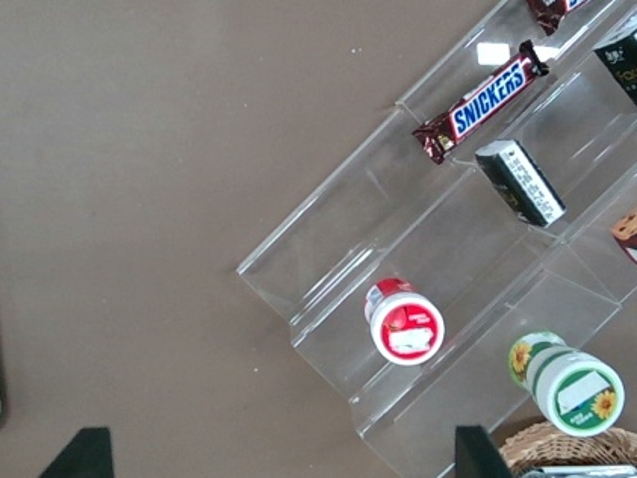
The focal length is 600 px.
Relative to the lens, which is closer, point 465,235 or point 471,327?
point 471,327

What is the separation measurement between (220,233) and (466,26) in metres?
0.315

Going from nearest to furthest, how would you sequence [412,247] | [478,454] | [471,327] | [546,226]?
1. [478,454]
2. [546,226]
3. [471,327]
4. [412,247]

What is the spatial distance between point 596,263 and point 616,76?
0.161m

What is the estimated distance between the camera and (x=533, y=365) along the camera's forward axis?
441mm

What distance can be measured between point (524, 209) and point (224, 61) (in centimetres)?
31.0

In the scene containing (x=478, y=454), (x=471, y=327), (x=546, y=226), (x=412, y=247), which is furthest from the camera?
(x=412, y=247)

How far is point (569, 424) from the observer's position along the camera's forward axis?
39.8cm

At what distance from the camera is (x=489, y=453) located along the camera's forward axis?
124 millimetres

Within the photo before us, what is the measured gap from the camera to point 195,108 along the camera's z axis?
580mm

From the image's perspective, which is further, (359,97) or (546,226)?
(359,97)

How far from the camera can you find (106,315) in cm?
60.7

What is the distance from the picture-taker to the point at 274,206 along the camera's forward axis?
597 mm

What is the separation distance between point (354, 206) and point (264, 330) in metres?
0.156

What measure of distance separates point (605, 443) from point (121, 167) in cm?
55.0

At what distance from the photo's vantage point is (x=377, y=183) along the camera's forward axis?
59.4cm

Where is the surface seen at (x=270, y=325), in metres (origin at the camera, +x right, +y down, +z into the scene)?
(-0.049, 0.088, 0.613)

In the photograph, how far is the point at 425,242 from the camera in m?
0.597

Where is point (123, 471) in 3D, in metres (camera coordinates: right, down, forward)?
(-0.209, 0.249, 0.656)

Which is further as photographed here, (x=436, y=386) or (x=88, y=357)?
(x=88, y=357)

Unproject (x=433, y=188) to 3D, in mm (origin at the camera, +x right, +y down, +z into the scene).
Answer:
(114, -51, 595)

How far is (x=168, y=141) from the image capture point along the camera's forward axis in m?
0.585

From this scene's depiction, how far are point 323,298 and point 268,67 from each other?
23.3 cm
